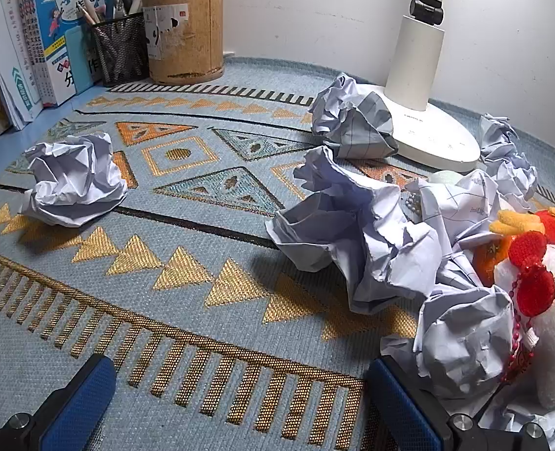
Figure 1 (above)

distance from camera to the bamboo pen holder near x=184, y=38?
27.4 centimeters.

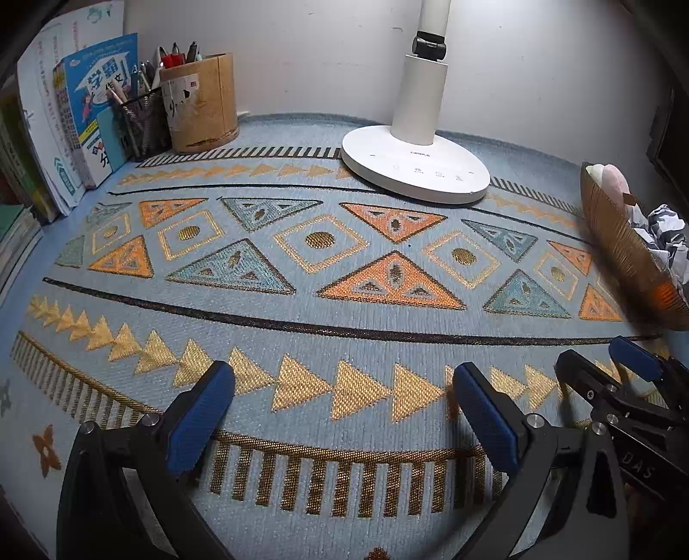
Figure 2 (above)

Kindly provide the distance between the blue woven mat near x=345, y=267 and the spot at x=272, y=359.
6.9 centimeters.

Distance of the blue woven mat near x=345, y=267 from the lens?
15.7 centimeters.

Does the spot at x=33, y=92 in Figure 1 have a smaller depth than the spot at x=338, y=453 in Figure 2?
No.

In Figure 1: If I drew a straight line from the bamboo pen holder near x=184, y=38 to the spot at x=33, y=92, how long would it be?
20.9 centimeters.

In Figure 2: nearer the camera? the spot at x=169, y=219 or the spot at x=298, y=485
The spot at x=298, y=485.

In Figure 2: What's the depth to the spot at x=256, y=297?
14.1 centimeters.

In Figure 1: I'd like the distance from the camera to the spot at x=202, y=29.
27.5 centimeters.

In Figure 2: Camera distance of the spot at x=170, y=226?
17.4 centimeters.

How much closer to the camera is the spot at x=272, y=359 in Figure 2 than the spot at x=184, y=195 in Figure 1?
5.4 centimeters.

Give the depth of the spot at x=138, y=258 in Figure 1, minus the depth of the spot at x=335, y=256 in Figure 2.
-2.5 centimeters.

